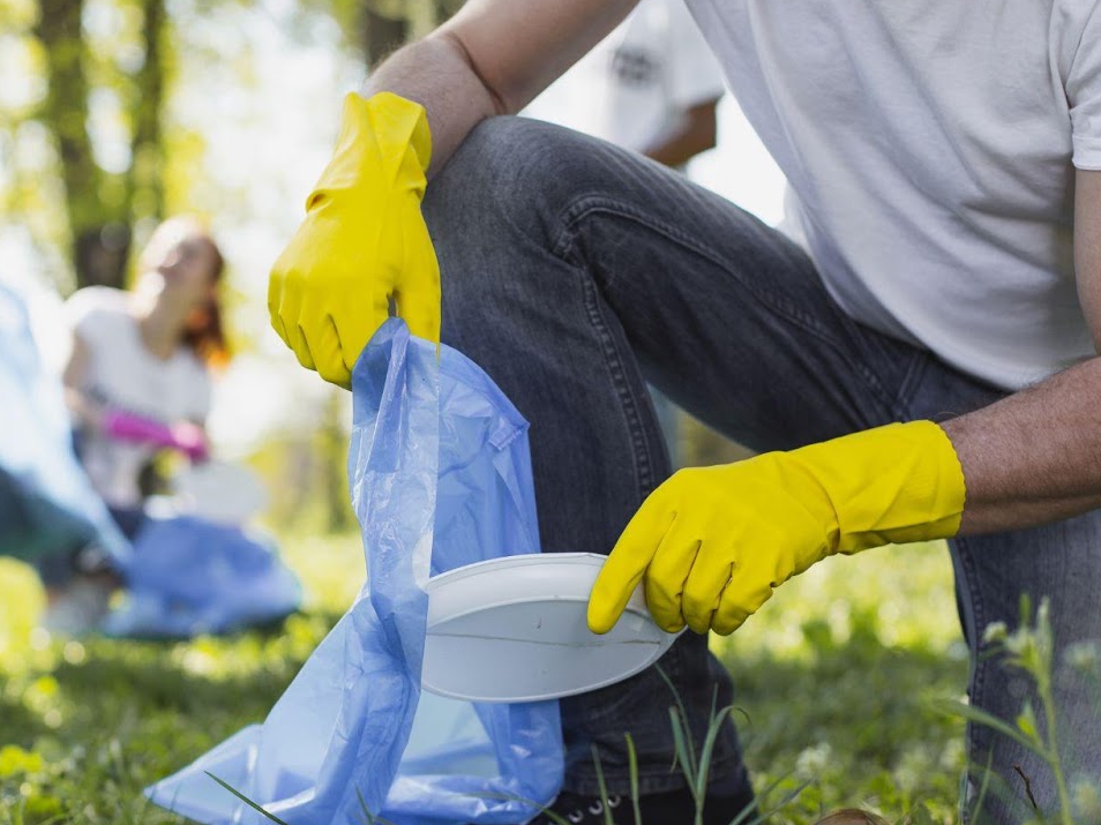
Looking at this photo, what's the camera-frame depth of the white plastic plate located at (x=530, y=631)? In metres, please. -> 1.375 metres
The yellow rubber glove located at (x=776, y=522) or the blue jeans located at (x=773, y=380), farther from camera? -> the blue jeans
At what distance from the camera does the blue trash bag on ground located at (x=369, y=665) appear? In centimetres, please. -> 134.1 centimetres
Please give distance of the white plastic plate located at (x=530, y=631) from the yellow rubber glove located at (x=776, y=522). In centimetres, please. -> 19.8 centimetres
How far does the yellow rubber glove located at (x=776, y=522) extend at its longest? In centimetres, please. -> 27.5 centimetres
